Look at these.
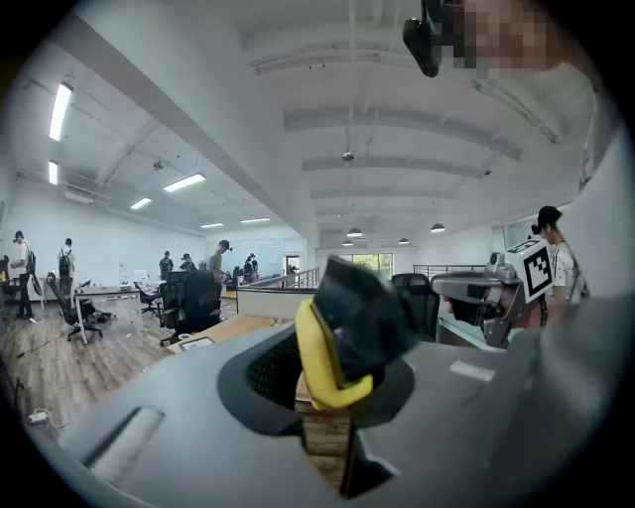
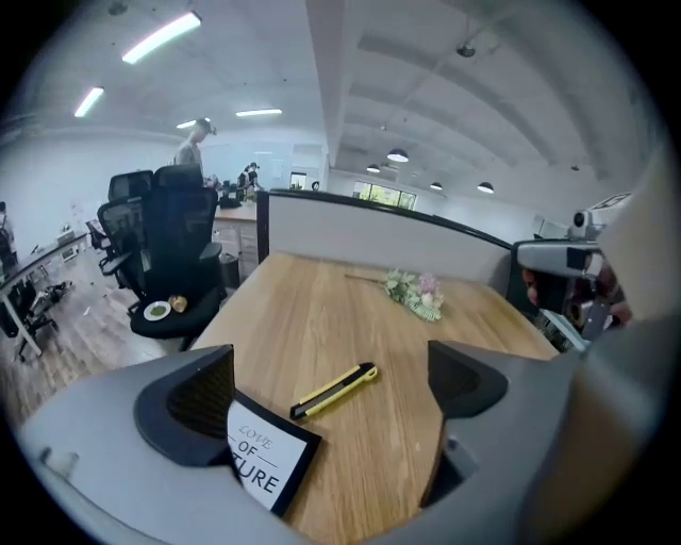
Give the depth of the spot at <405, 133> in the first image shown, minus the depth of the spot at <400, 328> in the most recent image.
7 ft
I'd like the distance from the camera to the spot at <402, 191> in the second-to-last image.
around 16 ft
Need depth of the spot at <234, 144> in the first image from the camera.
around 4 ft
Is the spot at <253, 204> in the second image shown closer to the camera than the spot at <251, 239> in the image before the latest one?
yes
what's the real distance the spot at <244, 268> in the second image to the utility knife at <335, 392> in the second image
around 7 ft
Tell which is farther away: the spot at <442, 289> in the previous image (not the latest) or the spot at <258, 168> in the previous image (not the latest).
the spot at <258, 168> in the previous image (not the latest)
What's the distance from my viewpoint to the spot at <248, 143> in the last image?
around 13 ft
